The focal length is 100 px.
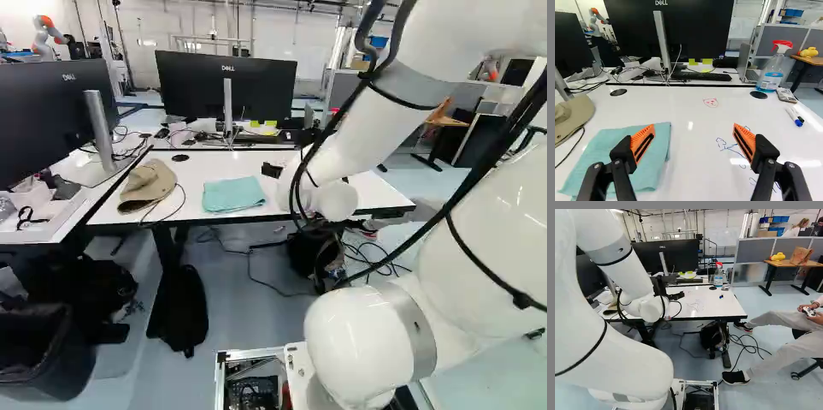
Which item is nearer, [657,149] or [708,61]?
[657,149]

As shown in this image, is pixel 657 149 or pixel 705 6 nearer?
pixel 657 149

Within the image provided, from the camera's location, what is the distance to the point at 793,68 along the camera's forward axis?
240.8 centimetres

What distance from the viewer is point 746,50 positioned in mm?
636

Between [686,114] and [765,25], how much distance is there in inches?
91.75

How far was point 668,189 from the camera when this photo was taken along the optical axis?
22.5cm

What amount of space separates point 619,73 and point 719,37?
71.8 cm

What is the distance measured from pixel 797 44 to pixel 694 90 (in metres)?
2.899

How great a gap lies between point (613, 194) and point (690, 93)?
1.608 ft

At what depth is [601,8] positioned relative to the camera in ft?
10.041

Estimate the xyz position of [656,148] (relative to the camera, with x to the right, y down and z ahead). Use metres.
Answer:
(-0.108, 0.128, 0.293)

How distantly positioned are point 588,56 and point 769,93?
130.3 cm

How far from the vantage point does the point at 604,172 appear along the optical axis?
100mm

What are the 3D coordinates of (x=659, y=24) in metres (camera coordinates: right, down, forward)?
(-0.172, -0.408, 0.502)

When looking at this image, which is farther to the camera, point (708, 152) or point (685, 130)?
point (685, 130)

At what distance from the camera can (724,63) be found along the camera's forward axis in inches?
38.30

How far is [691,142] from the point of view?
326mm

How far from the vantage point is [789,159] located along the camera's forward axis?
27.8 centimetres

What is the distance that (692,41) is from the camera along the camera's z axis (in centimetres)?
62.8

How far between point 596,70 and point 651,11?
811mm

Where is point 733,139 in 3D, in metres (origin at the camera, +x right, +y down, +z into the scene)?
(0.138, 0.118, 0.338)

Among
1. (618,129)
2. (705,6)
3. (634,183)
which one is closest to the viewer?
(634,183)

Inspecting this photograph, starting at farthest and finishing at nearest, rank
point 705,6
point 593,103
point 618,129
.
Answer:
1. point 705,6
2. point 593,103
3. point 618,129
